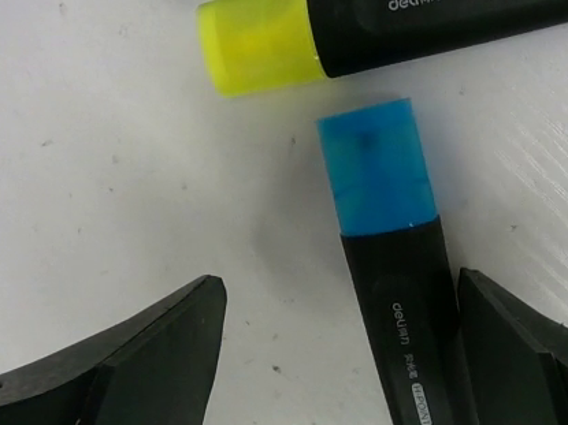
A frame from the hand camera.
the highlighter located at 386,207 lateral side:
right
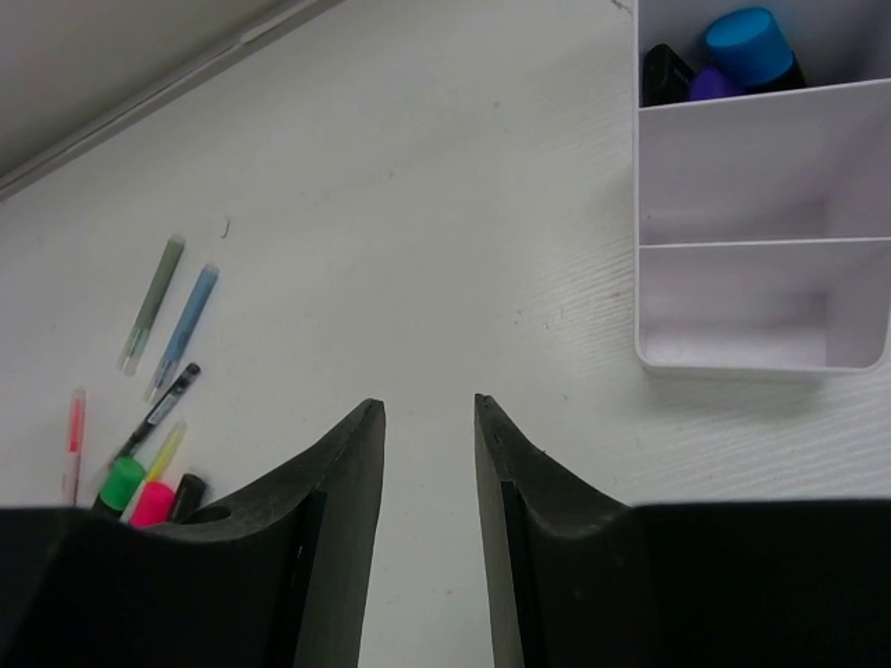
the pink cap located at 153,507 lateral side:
left
